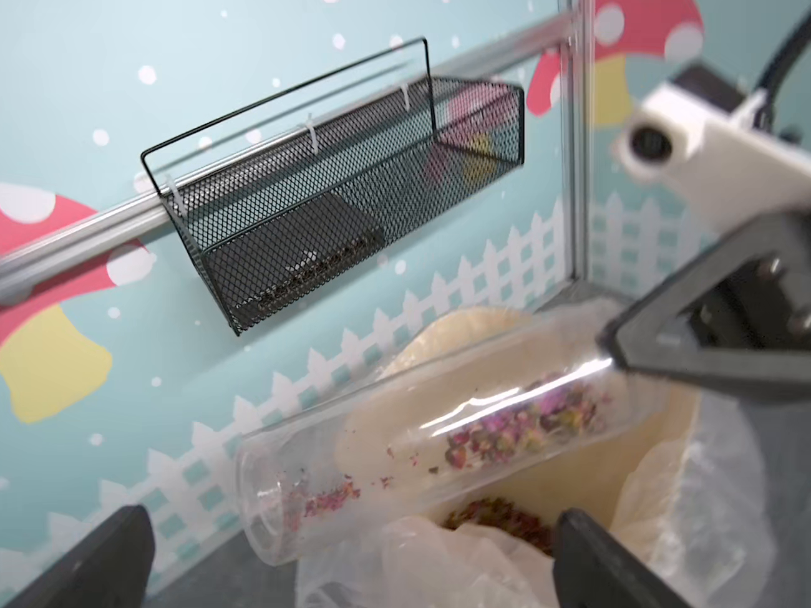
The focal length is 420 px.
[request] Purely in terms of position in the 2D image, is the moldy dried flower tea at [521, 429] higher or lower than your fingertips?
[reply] Higher
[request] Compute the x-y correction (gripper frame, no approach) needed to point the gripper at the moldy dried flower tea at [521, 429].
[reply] Right 2.9 inches and down 1.6 inches
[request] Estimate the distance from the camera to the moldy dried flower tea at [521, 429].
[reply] 7.0 inches
